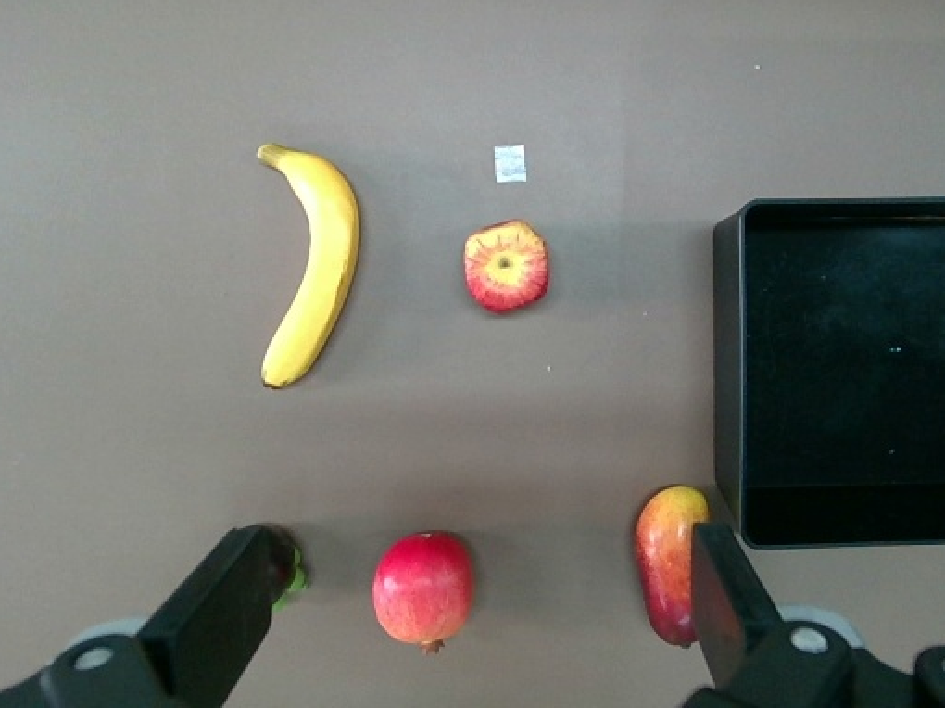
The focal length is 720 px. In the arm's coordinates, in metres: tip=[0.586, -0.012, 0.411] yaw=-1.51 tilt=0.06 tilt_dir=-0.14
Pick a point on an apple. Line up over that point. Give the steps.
Apple: at (506, 254)
Spot straight below the gripper: (512, 333)
Error right in the picture ≈ -0.002 m
Error up in the picture ≈ 0.063 m
Picture right, in the arm's axes = (cos(yaw), sin(yaw)) = (cos(-1.51), sin(-1.51)) = (0.061, -0.998)
Picture up, in the arm's axes = (-sin(yaw), cos(yaw)) = (0.998, 0.061)
Move = error right × picture right + error up × picture up = -0.002 × (0.061, -0.998) + 0.063 × (0.998, 0.061) = (0.063, 0.006) m
New position = tip + move = (0.586, -0.012) + (0.063, 0.006) = (0.649, -0.006) m
Distance to move = √(0.063² + 0.006²) = 0.063 m
Lined up already (within 0.02 m)? 0.063 ≥ 0.02, so no
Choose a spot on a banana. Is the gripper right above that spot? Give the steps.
Banana: at (325, 193)
Spot straight below the gripper: (512, 333)
Error right in the picture ≈ -0.140 m
Error up in the picture ≈ 0.113 m
Picture right, in the arm's axes = (cos(yaw), sin(yaw)) = (cos(-1.51), sin(-1.51)) = (0.061, -0.998)
Picture up, in the arm's axes = (-sin(yaw), cos(yaw)) = (0.998, 0.061)
Move = error right × picture right + error up × picture up = -0.140 × (0.061, -0.998) + 0.113 × (0.998, 0.061) = (0.104, 0.147) m
New position = tip + move = (0.586, -0.012) + (0.104, 0.147) = (0.690, 0.135) m
Distance to move = √(0.104² + 0.147²) = 0.180 m
Lined up (within 0.02 m)? 0.180 ≥ 0.02, so no
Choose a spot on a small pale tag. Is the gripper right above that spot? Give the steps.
Small pale tag: at (510, 156)
Spot straight below the gripper: (512, 333)
Error right in the picture ≈ 0.001 m
Error up in the picture ≈ 0.142 m
Picture right, in the arm's axes = (cos(yaw), sin(yaw)) = (cos(-1.51), sin(-1.51)) = (0.061, -0.998)
Picture up, in the arm's axes = (-sin(yaw), cos(yaw)) = (0.998, 0.061)
Move = error right × picture right + error up × picture up = 0.001 × (0.061, -0.998) + 0.142 × (0.998, 0.061) = (0.142, 0.008) m
New position = tip + move = (0.586, -0.012) + (0.142, 0.008) = (0.728, -0.004) m
Distance to move = √(0.142² + 0.008²) = 0.142 m
Lined up (within 0.02 m)? 0.142 ≥ 0.02, so no
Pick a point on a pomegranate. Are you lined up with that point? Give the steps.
Pomegranate: at (423, 586)
Spot straight below the gripper: (512, 333)
Error right in the picture ≈ -0.067 m
Error up in the picture ≈ -0.176 m
Picture right, in the arm's axes = (cos(yaw), sin(yaw)) = (cos(-1.51), sin(-1.51)) = (0.061, -0.998)
Picture up, in the arm's axes = (-sin(yaw), cos(yaw)) = (0.998, 0.061)
Move = error right × picture right + error up × picture up = -0.067 × (0.061, -0.998) + (-0.176) × (0.998, 0.061) = (-0.180, 0.056) m
New position = tip + move = (0.586, -0.012) + (-0.180, 0.056) = (0.406, 0.044) m
Distance to move = √((-0.180)² + 0.056²) = 0.189 m
Lined up (within 0.02 m)? 0.189 ≥ 0.02, so no
